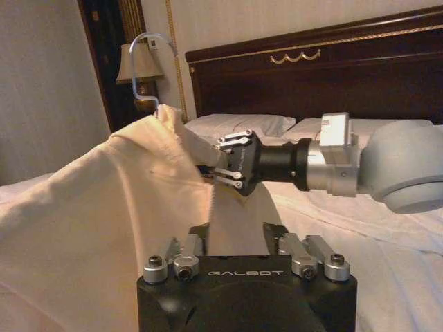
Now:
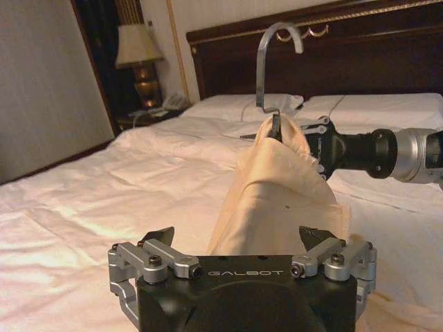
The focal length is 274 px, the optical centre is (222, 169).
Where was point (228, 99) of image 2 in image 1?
[222, 118]
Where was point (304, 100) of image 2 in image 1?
[297, 122]
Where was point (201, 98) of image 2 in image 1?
[198, 116]
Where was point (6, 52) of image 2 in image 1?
[16, 66]
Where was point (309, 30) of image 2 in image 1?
[302, 53]
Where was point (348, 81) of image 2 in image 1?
[340, 104]
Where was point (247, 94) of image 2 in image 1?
[241, 114]
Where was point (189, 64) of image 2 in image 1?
[188, 83]
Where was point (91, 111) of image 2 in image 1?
[94, 125]
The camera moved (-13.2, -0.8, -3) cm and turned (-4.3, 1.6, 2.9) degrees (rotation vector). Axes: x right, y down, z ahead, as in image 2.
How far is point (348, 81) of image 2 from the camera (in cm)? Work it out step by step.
In image 1: (340, 104)
Lens distortion: small
Without the rotation = (340, 104) rotated by (4.3, -1.6, -2.9) degrees = (329, 77)
Disparity in x = 329 - 348 = -19 px
Pixels from centre = 329 - 222 = 107 px
Depth = (focal length * move right - pixels from centre * move ahead) / disparity = (274 * (-13.2) - 107 * (-3)) / (-19) = (-3616.8 - (-321)) / (-19) = -3295.8 / (-19) = 173.5 cm
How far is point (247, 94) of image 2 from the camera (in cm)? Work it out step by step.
In image 1: (241, 114)
Lens distortion: small
Without the rotation = (241, 114) rotated by (4.3, -1.6, -2.9) degrees = (230, 92)
Disparity in x = 230 - 247 = -17 px
Pixels from centre = 230 - 222 = 8 px
Depth = (focal length * move right - pixels from centre * move ahead) / disparity = (274 * (-13.2) - 8 * (-3)) / (-17) = (-3616.8 - (-24)) / (-17) = -3592.8 / (-17) = 211.3 cm
